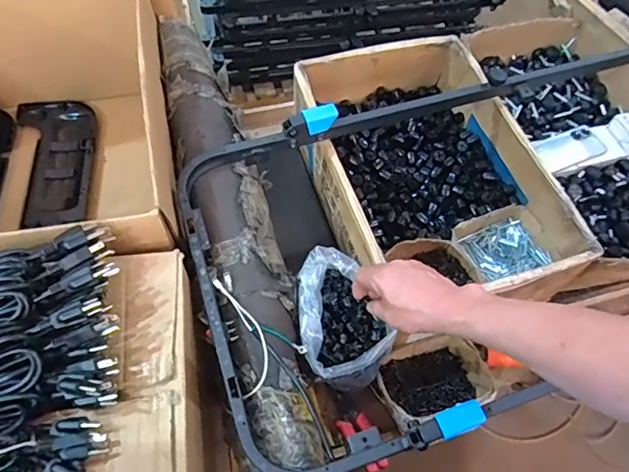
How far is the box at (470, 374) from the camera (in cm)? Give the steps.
Edge pixels: (377, 395), (482, 358)
True span ≈ 17.8 cm
Span in the image = √((482 - 377)² + (395 - 358)²) = 111 px
Focal length ≈ 490 px
Depth = focal length × true span / span in the image = 490 × 17.8 / 111 = 78.6 cm
